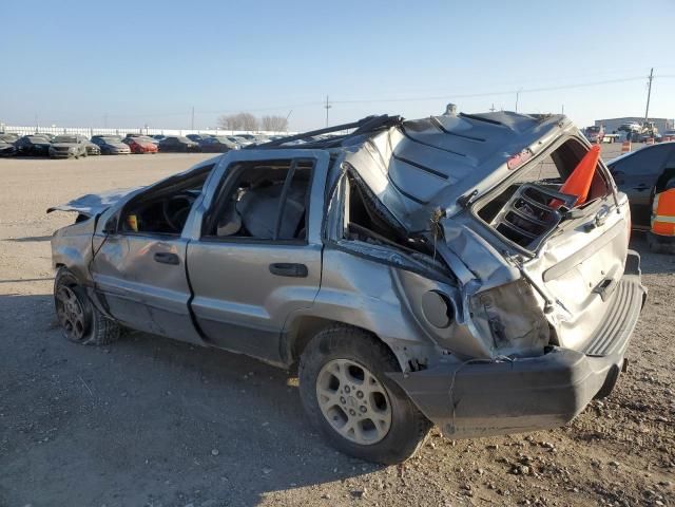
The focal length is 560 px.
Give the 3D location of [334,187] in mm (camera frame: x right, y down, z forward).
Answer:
(-15, -385, 3238)

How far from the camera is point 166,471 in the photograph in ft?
10.5

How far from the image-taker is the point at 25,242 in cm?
942

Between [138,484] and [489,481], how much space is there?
194 centimetres

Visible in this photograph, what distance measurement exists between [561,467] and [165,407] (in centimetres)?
262

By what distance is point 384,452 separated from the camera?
3107 mm

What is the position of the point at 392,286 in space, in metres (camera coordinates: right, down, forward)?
(0.29, 0.17, 2.89)

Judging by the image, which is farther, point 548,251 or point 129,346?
point 129,346

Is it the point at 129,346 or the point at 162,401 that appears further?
the point at 129,346

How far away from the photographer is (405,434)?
9.90 feet

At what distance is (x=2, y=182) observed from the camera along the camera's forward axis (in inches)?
765

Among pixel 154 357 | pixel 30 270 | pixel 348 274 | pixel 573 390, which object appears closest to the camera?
pixel 573 390

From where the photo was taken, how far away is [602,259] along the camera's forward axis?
3.62 metres

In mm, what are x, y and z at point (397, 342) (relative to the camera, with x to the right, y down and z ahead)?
(311, 465, 2898)

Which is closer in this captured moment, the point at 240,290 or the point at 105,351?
the point at 240,290

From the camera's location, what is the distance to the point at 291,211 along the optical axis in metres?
3.69

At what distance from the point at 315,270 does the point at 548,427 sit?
1.46 meters

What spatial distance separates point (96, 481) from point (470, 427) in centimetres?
210

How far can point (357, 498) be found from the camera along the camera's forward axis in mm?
2922

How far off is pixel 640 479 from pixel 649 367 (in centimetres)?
155

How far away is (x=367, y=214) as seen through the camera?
344 centimetres

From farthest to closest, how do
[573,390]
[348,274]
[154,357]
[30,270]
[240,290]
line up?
[30,270] > [154,357] > [240,290] > [348,274] > [573,390]

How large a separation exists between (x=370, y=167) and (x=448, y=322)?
1.09 m
